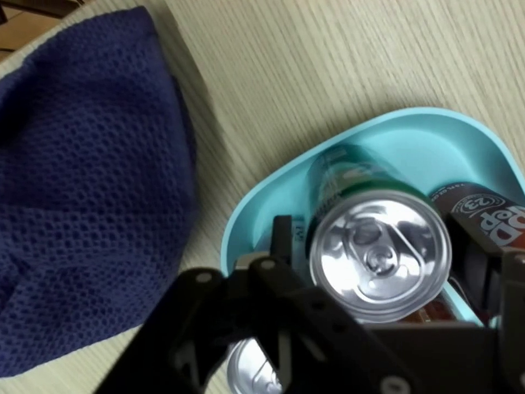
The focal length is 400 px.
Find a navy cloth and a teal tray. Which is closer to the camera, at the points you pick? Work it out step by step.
Navy cloth: at (87, 192), depth ~ 19.0 cm
Teal tray: at (433, 148), depth ~ 25.4 cm
Comparison: 19.0 < 25.4
Closer to the camera: navy cloth
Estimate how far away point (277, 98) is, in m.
0.250
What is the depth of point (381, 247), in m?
0.152
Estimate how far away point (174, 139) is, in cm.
22.2
